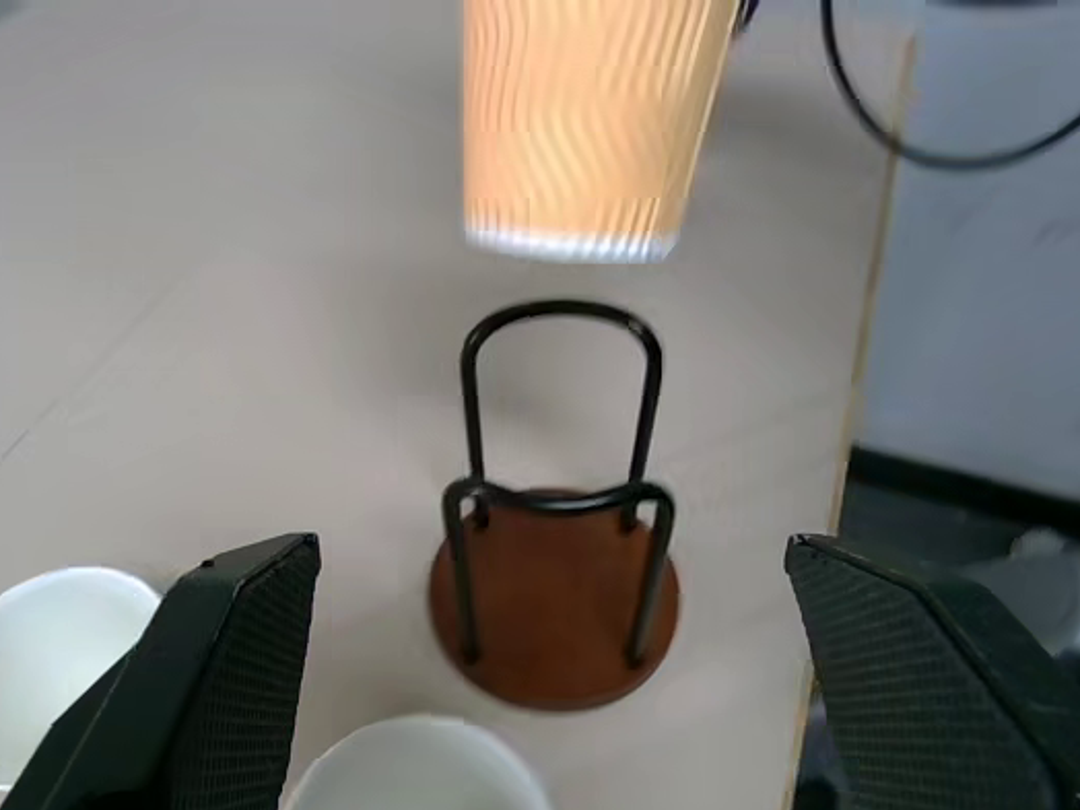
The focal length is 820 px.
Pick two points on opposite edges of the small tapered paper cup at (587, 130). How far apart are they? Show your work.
Physical size ≈ 5.7 cm
Opposite edges: (464, 130), (703, 130)
Size in pixels = 703 − 464 = 239 px
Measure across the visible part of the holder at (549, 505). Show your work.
Physical size ≈ 7.4 cm
Opposite edges: (442, 505), (672, 505)
Size in pixels = 672 − 442 = 230 px
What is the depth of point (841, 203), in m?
0.48
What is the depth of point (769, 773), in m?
0.30
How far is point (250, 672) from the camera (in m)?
0.08
